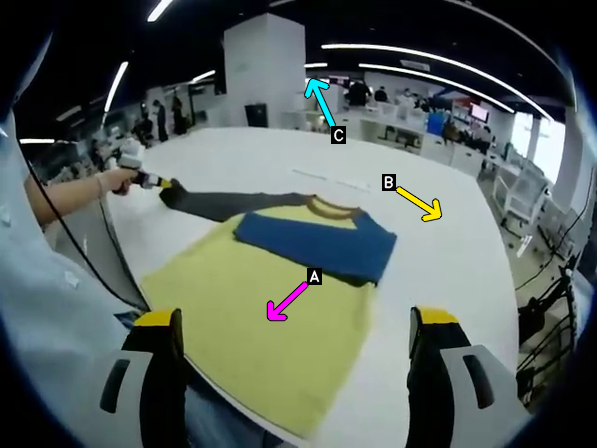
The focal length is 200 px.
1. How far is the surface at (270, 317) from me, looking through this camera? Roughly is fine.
254mm
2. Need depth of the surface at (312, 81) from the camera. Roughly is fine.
5229mm
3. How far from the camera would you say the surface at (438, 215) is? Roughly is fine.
444mm
